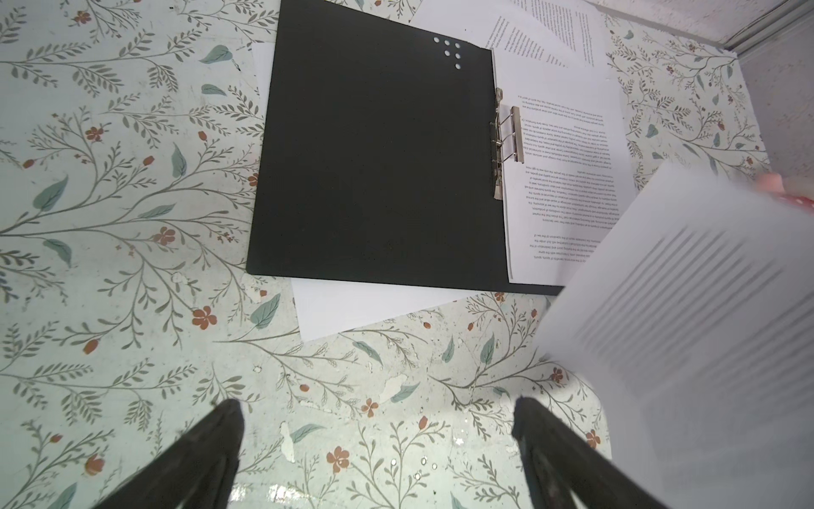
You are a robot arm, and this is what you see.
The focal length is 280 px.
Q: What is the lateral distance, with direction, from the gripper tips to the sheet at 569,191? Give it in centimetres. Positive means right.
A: 24.8
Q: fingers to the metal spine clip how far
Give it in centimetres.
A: 36.1
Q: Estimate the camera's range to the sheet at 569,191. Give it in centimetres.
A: 36.9
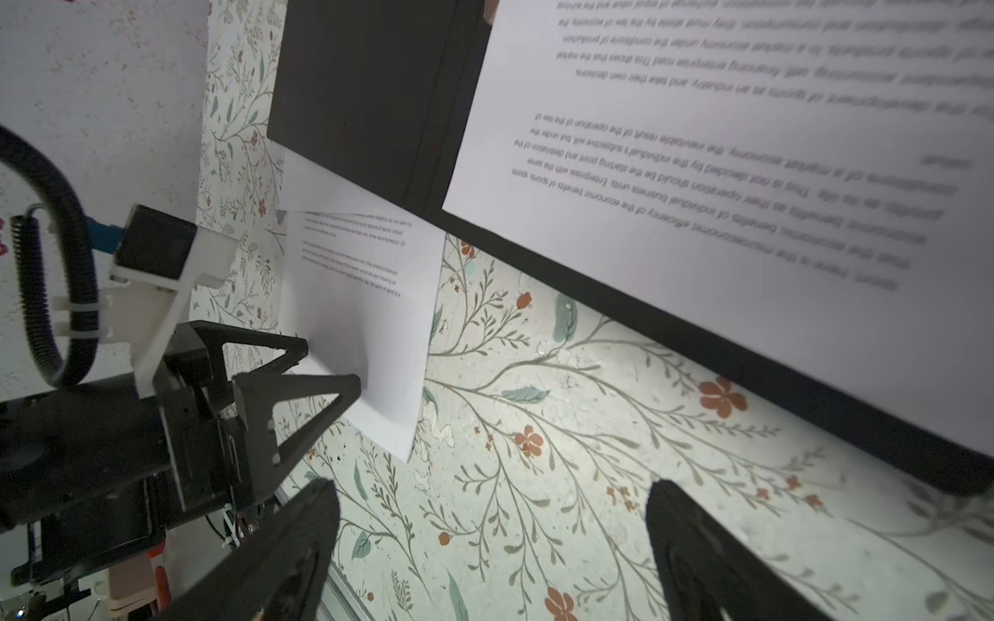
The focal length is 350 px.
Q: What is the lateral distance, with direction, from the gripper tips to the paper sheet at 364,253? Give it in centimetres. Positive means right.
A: -9.3
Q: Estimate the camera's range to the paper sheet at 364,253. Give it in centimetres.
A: 25.7
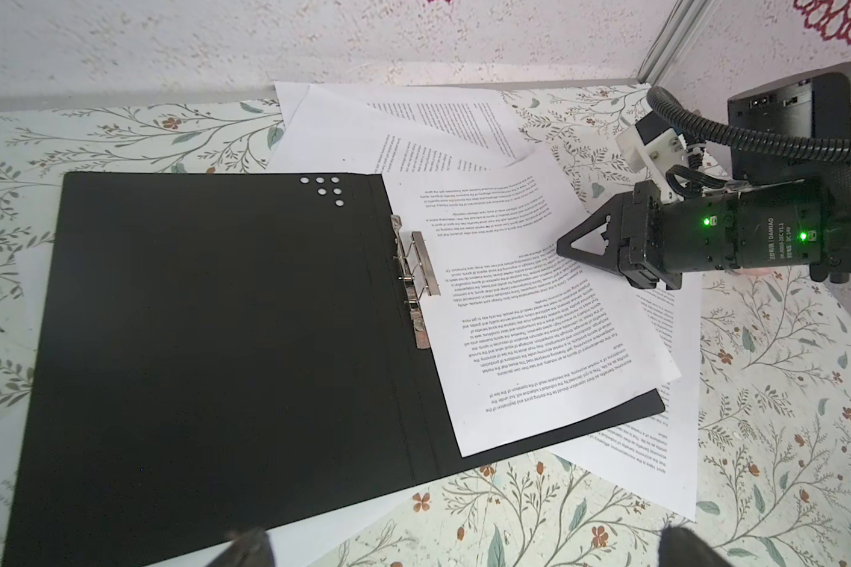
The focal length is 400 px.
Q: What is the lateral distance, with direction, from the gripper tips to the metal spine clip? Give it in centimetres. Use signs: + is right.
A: -5.1
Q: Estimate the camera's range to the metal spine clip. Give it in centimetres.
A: 39.5
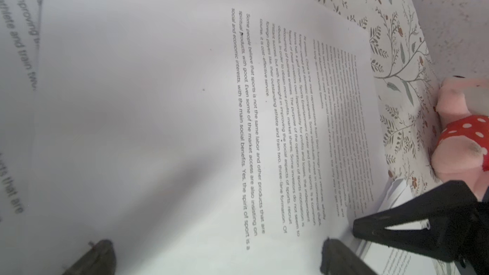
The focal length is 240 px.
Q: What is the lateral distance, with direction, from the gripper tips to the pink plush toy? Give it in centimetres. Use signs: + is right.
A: 35.5
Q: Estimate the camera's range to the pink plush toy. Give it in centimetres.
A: 31.7
